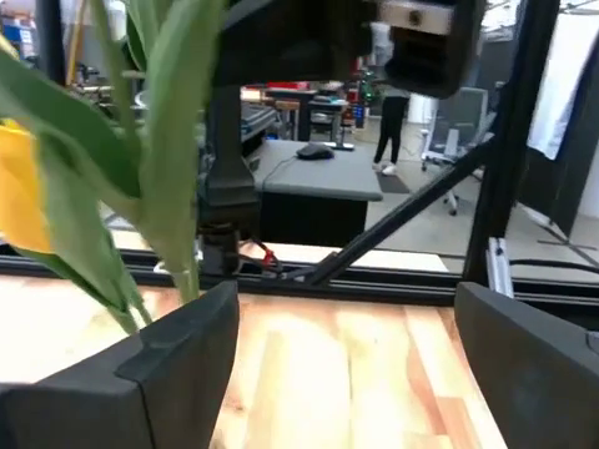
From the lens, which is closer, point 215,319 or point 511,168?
point 215,319

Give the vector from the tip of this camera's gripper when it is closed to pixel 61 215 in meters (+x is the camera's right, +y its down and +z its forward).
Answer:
(-0.078, -0.023, 0.003)

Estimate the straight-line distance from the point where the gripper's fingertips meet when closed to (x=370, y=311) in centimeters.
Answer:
44.2

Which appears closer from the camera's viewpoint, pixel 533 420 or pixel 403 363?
pixel 533 420

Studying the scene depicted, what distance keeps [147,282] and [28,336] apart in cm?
15.0

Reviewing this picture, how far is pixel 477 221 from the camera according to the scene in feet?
1.69

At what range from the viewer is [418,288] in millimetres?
566

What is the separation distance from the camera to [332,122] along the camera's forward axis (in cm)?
393.3

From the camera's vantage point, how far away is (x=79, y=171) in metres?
0.10

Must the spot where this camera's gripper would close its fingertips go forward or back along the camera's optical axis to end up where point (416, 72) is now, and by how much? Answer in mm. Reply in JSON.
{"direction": "forward", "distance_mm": 66}

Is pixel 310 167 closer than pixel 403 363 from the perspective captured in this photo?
No

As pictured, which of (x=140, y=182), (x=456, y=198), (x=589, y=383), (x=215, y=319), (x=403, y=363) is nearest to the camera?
(x=589, y=383)

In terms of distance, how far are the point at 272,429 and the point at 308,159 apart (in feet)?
2.74

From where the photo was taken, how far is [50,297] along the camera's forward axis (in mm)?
519

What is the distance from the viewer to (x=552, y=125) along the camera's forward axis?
3302 millimetres

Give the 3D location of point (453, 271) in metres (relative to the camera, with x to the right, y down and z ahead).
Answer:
(0.243, 0.074, 0.628)

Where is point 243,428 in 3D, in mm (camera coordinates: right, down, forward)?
(-47, 175, 346)

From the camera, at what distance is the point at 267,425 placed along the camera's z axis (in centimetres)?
35.0

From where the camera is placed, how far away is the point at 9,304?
19.65 inches

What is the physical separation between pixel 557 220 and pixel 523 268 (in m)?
3.25

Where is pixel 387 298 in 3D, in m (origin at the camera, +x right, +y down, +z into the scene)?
(0.122, 0.103, 0.554)

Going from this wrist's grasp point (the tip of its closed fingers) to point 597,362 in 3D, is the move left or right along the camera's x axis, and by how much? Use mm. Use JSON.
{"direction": "right", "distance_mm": 33}

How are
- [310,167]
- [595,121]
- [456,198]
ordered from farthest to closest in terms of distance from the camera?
[456,198], [595,121], [310,167]

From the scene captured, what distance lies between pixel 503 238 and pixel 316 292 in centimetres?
25.5

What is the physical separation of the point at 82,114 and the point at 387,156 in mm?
4142

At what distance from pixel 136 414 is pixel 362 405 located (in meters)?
0.36

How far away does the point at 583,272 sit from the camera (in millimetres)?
636
